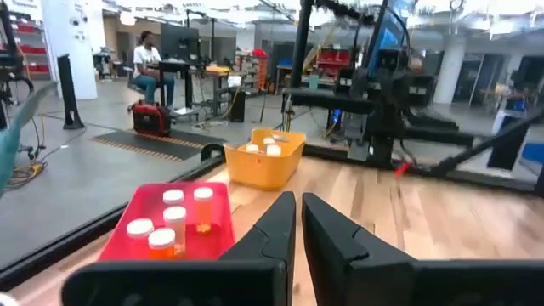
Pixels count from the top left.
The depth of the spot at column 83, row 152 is 100.2 in.
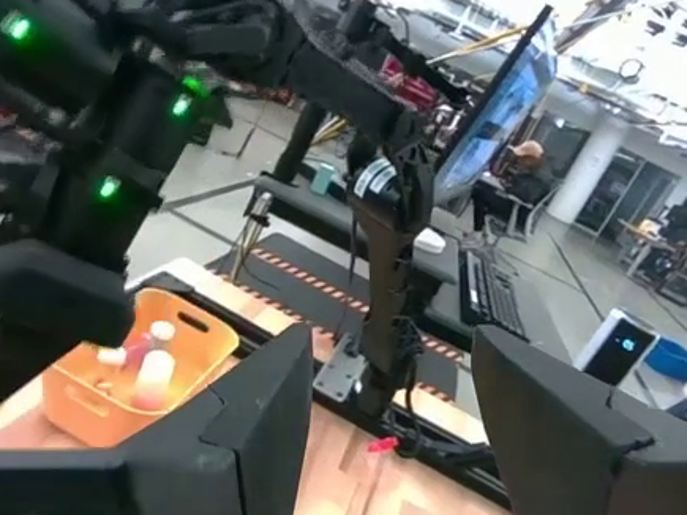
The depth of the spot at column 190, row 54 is 10.3 in.
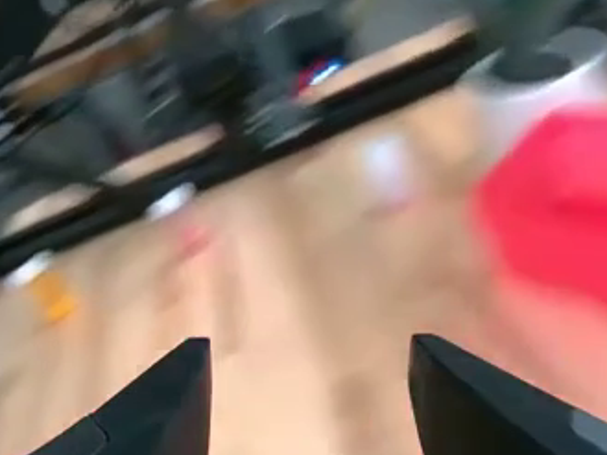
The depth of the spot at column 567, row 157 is 18.2 in.
